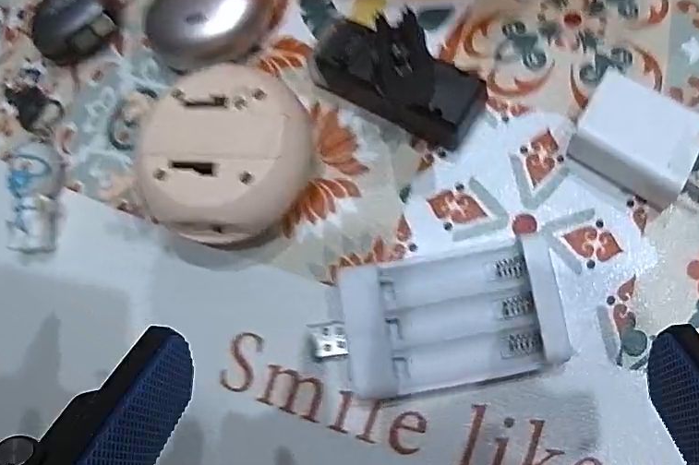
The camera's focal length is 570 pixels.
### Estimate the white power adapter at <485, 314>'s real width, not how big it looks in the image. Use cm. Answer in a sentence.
Width-wise, the white power adapter at <485, 314> comes in at 4.7 cm.

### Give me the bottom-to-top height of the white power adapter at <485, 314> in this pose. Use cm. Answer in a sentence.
The white power adapter at <485, 314> rises 1.6 cm from the table.

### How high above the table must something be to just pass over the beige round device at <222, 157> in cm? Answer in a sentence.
Measured up from the table, the highest point of the beige round device at <222, 157> is at 3.7 cm.

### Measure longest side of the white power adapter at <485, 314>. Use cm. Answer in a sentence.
The estimate for the length of the white power adapter at <485, 314> is 8.9 cm.

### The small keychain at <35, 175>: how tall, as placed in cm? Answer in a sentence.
The small keychain at <35, 175> rises 2.6 cm from the table.

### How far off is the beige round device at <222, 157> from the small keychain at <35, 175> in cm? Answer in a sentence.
Taking depth into account, the small keychain at <35, 175> and the beige round device at <222, 157> are 10.6 cm apart.

